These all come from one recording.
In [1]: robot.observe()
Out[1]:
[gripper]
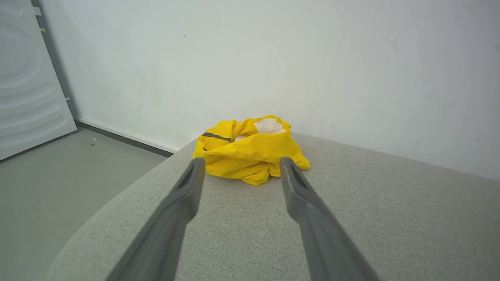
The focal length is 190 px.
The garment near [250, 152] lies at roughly 0.28 m from the camera.
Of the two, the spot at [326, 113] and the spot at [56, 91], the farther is the spot at [56, 91].
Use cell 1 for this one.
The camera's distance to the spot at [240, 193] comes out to 0.29 m.
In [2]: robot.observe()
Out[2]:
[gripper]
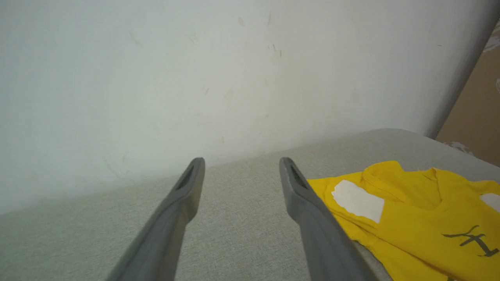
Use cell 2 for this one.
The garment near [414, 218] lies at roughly 0.23 m from the camera.
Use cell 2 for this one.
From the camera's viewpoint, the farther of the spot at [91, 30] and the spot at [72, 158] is the spot at [72, 158].
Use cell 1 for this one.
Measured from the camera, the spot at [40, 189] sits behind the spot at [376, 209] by 0.54 m.
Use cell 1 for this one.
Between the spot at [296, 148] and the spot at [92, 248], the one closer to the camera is the spot at [92, 248].
